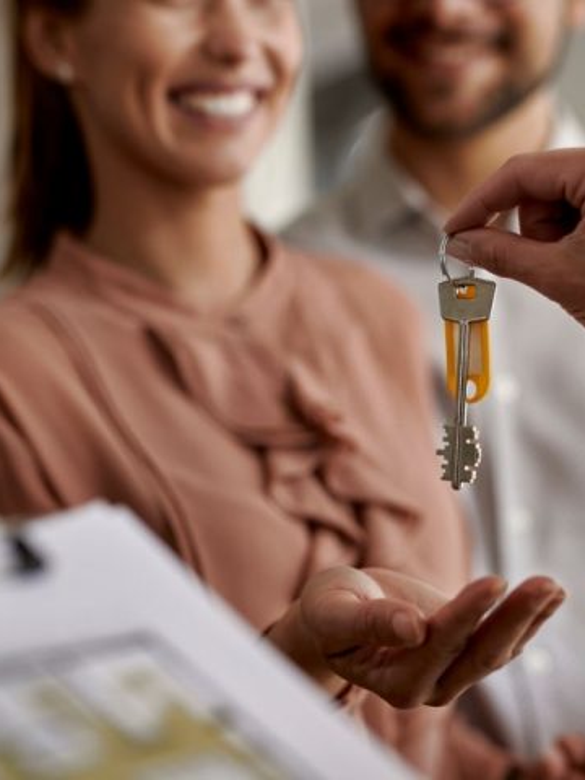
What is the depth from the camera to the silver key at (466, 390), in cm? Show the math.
Opposite edges: (468, 274), (466, 485)
Real span parallel to the image plane: about 10.0 cm
Span in pixels = sqrt((468 - 466)^2 + (485 - 274)^2) = 211 px
Focal length: about 1420 px
Distance = focal length * real span / span in pixels = 1420 * 10.0 / 211 = 67.3 cm
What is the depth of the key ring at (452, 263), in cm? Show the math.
Opposite edges: (442, 235), (475, 277)
Real span parallel to the image plane: about 2.5 cm
Span in pixels = sqrt((475 - 442)^2 + (277 - 235)^2) = 53 px
Distance = focal length * real span / span in pixels = 1420 * 2.5 / 53 = 67.0 cm
